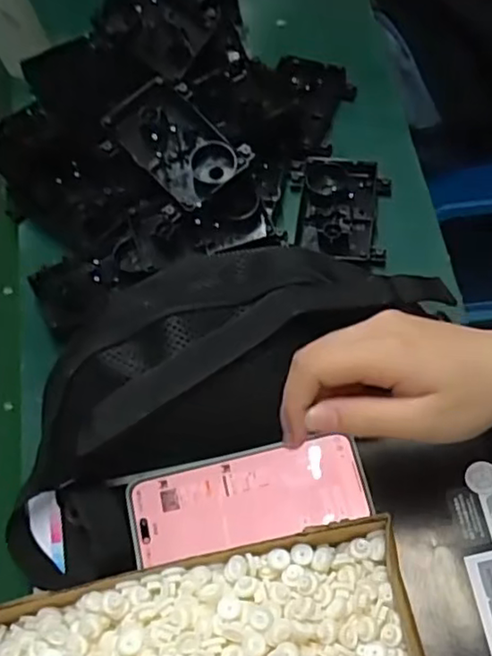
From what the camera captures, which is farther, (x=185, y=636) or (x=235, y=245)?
(x=235, y=245)

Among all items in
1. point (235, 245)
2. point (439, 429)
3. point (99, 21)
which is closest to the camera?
point (439, 429)

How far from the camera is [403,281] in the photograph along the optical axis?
424 mm

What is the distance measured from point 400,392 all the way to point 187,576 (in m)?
0.17

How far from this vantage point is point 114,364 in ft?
1.28

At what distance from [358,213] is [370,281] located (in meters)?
0.13

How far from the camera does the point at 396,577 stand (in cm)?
33.2

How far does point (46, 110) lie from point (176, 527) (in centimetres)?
34.6

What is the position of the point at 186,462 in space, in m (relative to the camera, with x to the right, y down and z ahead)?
(-0.042, 0.097, 0.441)

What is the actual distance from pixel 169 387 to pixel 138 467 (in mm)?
91

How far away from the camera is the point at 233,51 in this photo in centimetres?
65.5

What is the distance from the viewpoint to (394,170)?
550 millimetres

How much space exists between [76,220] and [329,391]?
310 mm

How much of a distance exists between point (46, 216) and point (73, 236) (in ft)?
0.09

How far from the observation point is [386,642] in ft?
1.03

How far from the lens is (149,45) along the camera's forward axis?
0.61m

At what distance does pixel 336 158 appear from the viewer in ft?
1.83

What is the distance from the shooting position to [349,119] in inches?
23.19

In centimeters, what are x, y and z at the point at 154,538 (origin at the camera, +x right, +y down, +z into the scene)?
(-6.1, 14.0, 40.4)

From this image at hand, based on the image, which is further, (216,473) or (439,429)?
(216,473)

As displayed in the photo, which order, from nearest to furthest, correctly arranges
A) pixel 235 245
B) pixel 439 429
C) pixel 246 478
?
pixel 439 429 → pixel 246 478 → pixel 235 245

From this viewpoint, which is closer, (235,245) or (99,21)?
(235,245)

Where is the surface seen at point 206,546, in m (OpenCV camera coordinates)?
(-0.027, 0.145, 0.399)
